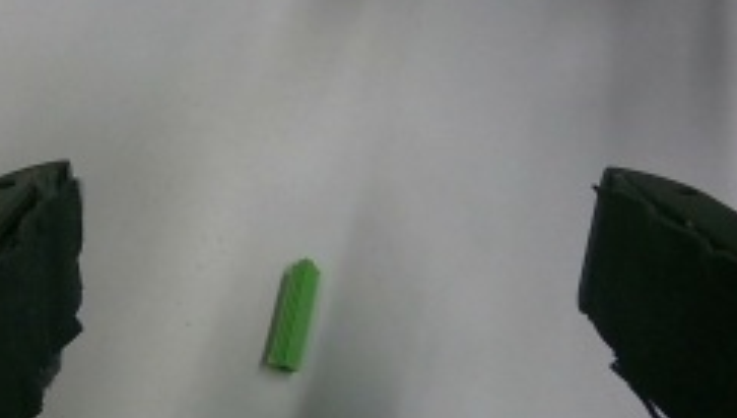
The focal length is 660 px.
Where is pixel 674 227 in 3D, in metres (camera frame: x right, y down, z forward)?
(0.035, 0.002, 0.083)

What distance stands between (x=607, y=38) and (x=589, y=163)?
47 mm

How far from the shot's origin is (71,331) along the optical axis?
90 mm

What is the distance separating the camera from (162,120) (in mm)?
164

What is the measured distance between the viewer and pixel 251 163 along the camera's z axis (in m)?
0.164

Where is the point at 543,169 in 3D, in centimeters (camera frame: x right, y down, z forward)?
(4.6, -1.1, 18.5)

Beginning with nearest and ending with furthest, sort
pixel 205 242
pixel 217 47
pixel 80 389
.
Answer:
pixel 80 389 → pixel 205 242 → pixel 217 47

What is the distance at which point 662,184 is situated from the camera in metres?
0.093

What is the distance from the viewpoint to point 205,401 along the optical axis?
0.452ft

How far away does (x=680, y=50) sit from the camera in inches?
8.51

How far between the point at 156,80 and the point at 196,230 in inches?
1.75

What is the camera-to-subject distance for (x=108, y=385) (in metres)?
0.134

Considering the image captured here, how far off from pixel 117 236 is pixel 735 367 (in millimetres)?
121

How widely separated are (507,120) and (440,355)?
70 mm

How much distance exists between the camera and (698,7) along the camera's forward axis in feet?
0.744

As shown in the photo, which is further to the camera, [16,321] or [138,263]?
[138,263]

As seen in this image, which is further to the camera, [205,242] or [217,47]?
[217,47]

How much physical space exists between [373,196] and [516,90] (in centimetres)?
5.7

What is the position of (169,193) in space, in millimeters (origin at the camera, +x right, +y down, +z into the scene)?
(-49, -4, 155)

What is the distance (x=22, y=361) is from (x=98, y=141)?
9.4 centimetres

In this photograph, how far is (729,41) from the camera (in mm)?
223

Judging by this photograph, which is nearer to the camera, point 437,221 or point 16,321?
point 16,321

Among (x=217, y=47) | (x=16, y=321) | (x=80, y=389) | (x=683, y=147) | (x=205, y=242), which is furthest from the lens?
(x=683, y=147)
